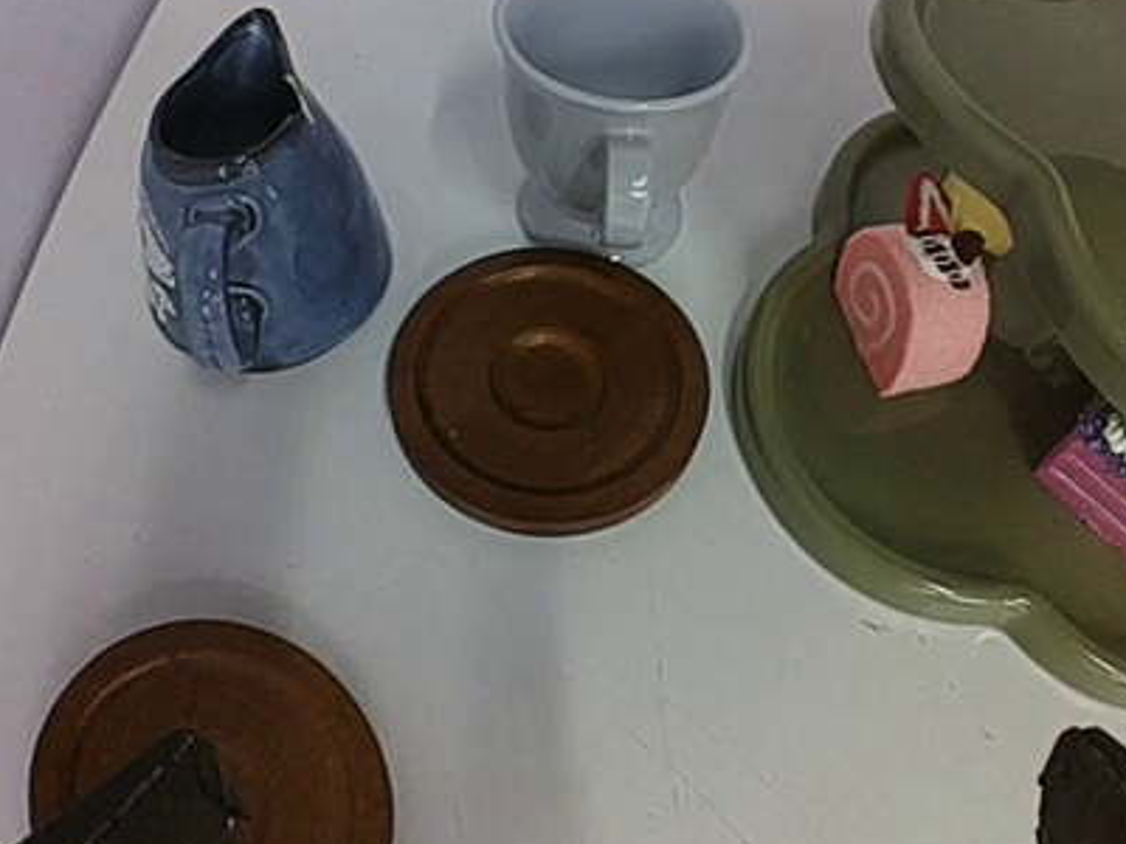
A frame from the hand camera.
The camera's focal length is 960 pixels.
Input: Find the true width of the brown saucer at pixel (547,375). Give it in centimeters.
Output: 10.8
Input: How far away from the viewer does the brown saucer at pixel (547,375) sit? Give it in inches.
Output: 12.9
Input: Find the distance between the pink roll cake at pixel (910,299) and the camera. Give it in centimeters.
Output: 31.4
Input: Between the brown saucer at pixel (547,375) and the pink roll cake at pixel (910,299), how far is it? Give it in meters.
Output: 0.126
